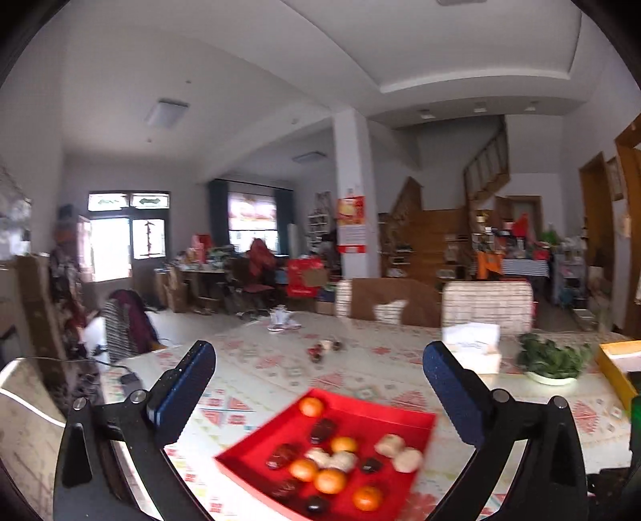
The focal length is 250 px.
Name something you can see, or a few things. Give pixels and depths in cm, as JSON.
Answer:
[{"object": "red tray", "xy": [385, 413], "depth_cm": 34.6}]

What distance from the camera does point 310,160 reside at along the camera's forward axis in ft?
17.859

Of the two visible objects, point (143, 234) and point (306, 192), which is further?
point (306, 192)

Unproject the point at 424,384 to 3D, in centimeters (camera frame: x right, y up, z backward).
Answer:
(22.0, -24.0, -44.8)

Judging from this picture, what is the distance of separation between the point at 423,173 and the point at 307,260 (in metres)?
3.412

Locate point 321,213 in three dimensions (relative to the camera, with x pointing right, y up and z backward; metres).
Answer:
(0.050, 1.628, -6.987)

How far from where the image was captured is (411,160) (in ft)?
14.300

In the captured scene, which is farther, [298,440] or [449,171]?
[449,171]

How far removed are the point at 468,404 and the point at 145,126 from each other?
14.944 ft

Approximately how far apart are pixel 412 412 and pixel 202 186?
5.964 metres

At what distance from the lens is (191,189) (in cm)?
483.3

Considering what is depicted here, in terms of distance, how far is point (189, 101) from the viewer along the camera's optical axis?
2.491 m

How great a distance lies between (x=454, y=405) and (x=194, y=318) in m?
3.921

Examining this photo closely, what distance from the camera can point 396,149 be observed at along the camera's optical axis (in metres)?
3.979

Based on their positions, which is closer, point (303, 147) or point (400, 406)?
point (400, 406)

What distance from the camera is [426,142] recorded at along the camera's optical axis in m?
4.408

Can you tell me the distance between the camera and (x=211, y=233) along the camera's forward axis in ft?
17.290

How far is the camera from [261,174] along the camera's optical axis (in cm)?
613.6
